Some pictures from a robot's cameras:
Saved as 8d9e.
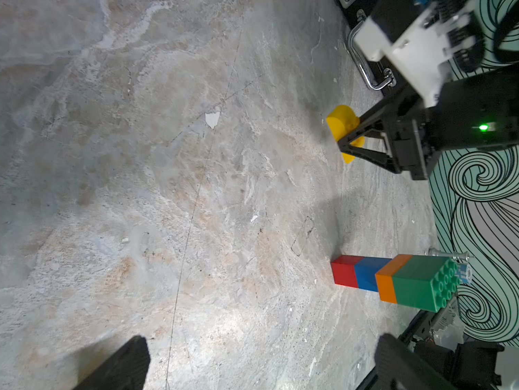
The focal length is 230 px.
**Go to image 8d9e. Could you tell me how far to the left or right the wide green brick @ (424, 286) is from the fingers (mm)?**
Right by 167 mm

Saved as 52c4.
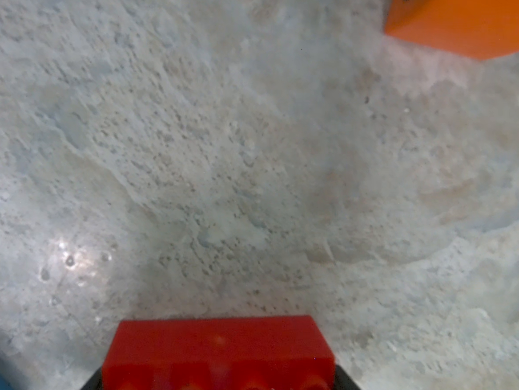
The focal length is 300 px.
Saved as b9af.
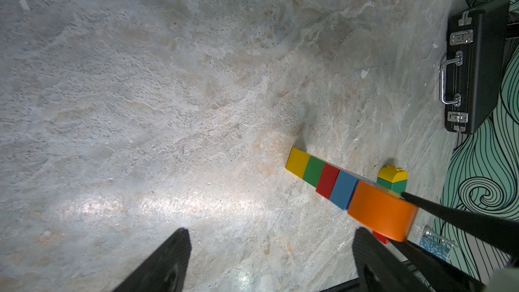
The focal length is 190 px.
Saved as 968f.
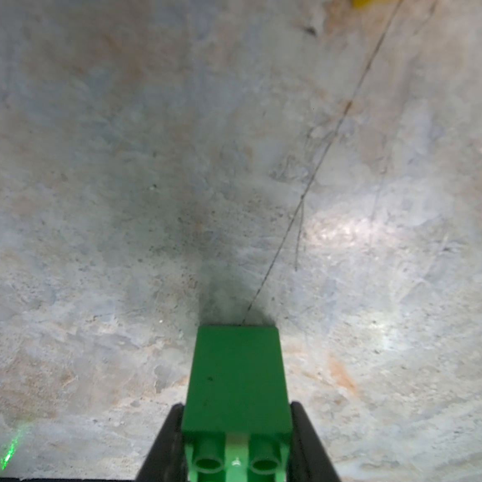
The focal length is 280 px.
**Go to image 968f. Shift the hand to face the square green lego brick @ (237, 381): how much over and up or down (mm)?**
Right by 0 mm and up by 12 mm

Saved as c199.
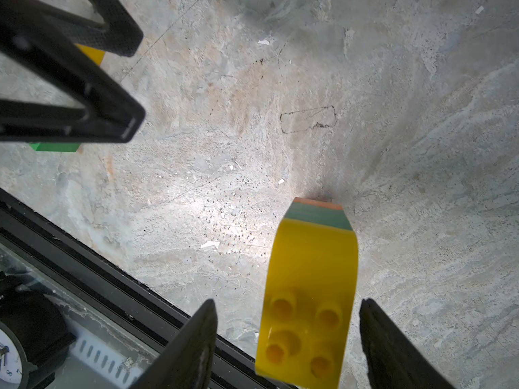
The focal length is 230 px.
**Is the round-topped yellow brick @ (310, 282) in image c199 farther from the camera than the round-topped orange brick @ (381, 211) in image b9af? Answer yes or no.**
No

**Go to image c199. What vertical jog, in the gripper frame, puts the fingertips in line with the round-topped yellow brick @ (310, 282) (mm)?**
Up by 20 mm

